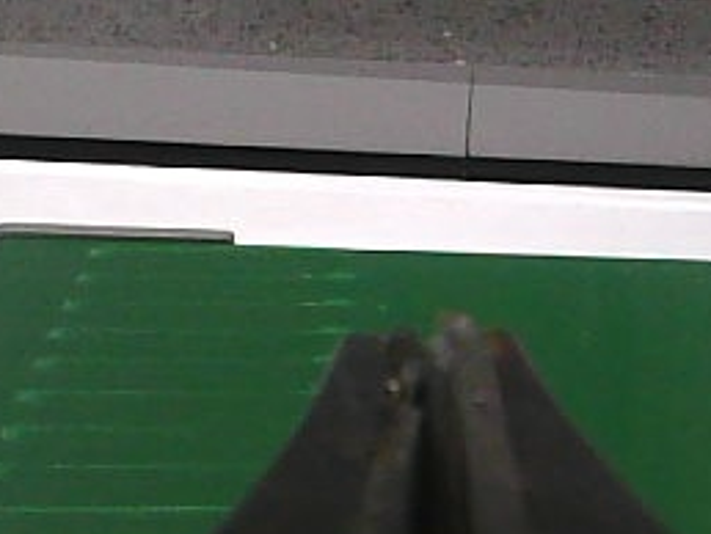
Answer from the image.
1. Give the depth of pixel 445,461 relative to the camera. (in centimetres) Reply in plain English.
Somewhere near 10.7 cm.
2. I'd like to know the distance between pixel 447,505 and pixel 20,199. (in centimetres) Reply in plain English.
Roughly 52.1 cm.
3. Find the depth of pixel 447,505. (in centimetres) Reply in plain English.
The camera is 10.6 cm from pixel 447,505.
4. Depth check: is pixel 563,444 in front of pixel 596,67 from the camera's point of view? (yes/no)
Yes.
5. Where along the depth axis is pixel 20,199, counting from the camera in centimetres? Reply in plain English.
Close to 60.2 cm.
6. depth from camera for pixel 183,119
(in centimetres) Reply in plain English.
63.1 cm.
